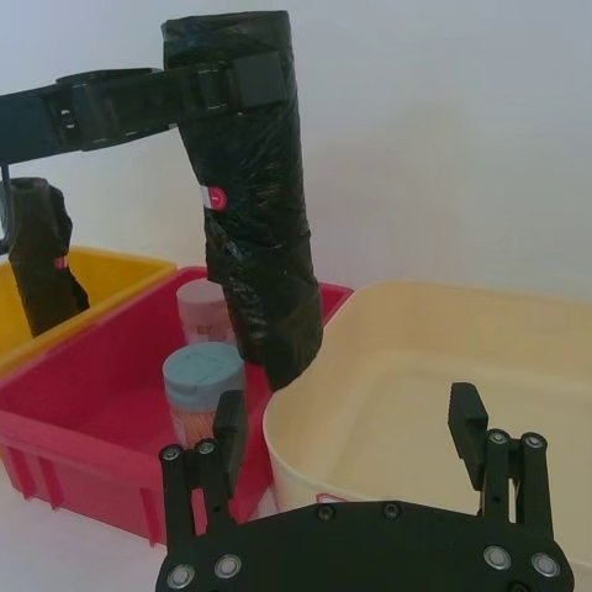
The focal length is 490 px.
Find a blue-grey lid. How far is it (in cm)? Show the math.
Location: (199, 370)
Opposite edges: (164, 383), (243, 370)
Size in the image = sqrt((243 - 164)^2 + (383 - 370)^2) = 80 px
Actual size: about 4.7 cm
Depth = focal length * actual size / size in the image = 490 * 4.7 / 80 = 28.8 cm
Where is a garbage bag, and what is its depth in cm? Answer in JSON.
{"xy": [35, 221], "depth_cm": 40.5}
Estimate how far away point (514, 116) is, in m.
0.418
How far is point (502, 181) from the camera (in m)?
0.445
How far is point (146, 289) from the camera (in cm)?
43.4
